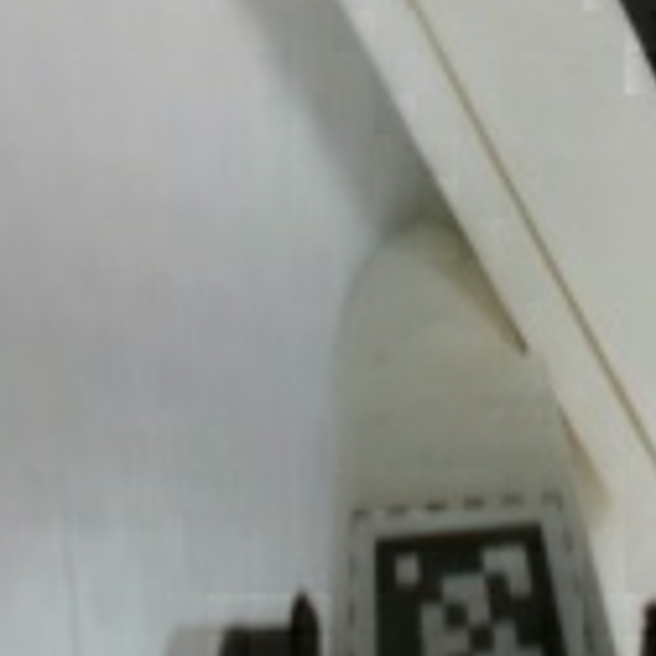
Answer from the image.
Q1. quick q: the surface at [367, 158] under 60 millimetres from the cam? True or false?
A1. False.

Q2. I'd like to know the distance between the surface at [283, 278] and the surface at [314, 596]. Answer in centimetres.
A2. 3.6 centimetres.

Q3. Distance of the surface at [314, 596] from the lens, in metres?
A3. 0.160 metres.

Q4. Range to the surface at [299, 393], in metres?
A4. 0.152 metres.

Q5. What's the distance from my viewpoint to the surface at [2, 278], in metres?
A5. 0.149 metres.

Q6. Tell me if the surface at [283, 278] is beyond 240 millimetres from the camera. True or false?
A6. False.

